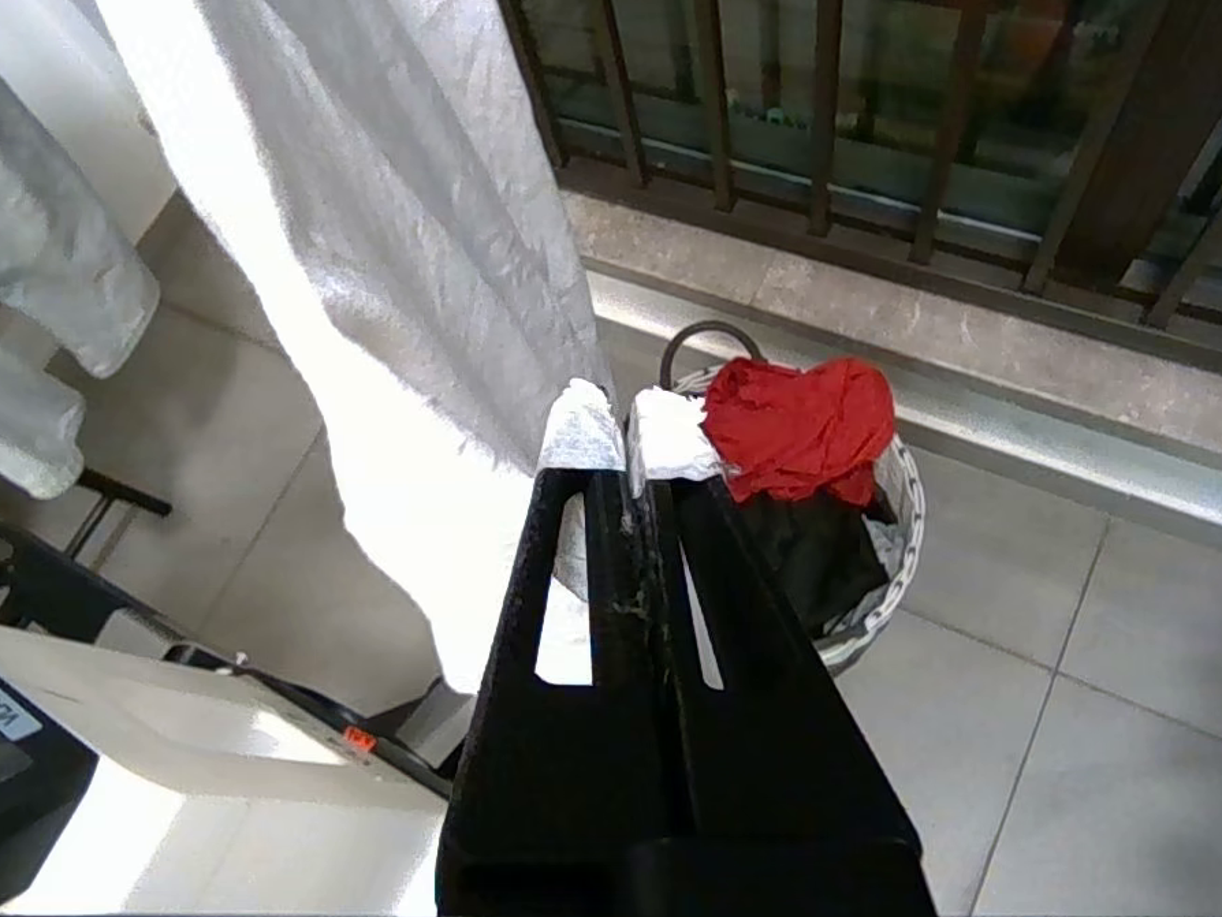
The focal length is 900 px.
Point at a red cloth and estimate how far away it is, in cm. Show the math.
Location: (800, 422)
Opposite edges: (798, 372), (798, 499)
Span in pixels = 499 - 372 = 127 px
Real span ≈ 13.7 cm
Distance = focal length * real span / span in pixels = 900 * 13.7 / 127 = 97.1 cm
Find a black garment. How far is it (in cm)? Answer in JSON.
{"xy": [812, 539], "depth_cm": 94.1}
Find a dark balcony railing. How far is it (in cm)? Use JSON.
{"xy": [1085, 140], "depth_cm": 79.5}
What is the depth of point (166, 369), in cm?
177.9
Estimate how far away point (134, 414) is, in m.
1.754
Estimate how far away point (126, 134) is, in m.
1.614
